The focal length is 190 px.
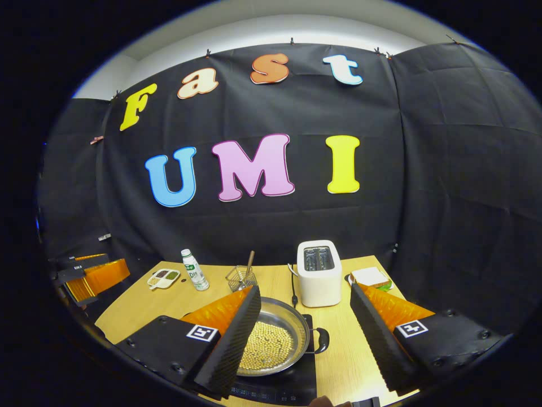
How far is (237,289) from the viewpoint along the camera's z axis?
58.6 cm

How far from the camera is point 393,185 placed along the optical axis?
2.675 feet

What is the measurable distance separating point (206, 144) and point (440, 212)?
1216 millimetres

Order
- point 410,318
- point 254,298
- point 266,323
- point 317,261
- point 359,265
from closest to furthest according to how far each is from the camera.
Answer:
point 410,318 → point 254,298 → point 266,323 → point 317,261 → point 359,265

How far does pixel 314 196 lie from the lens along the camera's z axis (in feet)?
2.810

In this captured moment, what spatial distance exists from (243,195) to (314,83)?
2.521ft

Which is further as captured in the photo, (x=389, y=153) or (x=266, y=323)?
(x=389, y=153)

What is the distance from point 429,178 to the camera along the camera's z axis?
62.7 centimetres

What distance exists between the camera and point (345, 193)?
84.1cm

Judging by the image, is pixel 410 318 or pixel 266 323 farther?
pixel 266 323

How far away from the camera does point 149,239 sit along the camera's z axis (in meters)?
0.917

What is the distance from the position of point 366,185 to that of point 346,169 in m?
0.139

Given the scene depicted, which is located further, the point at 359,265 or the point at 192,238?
the point at 192,238

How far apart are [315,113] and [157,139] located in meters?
0.862

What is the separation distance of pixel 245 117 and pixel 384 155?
744 millimetres

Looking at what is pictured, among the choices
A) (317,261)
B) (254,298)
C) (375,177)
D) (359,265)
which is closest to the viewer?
(254,298)

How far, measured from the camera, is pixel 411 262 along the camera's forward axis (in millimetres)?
749

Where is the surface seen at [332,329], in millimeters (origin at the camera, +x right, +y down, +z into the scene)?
(146, 388, 359)

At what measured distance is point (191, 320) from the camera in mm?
80

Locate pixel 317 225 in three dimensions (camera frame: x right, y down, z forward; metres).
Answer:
(0.231, 0.127, 0.881)

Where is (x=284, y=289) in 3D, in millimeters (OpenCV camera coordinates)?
(38, 361, 611)

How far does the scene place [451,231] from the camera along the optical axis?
0.508 metres

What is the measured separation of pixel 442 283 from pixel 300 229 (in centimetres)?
84.0
